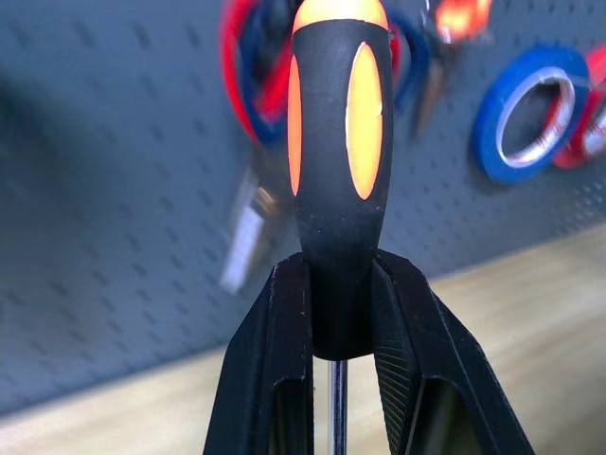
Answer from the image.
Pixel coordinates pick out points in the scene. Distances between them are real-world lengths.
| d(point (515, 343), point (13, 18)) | 0.440 m. |
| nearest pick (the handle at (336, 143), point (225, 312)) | The handle at (336, 143). |
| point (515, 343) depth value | 0.358 m. |
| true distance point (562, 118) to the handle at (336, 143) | 0.353 m. |
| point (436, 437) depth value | 0.062 m. |
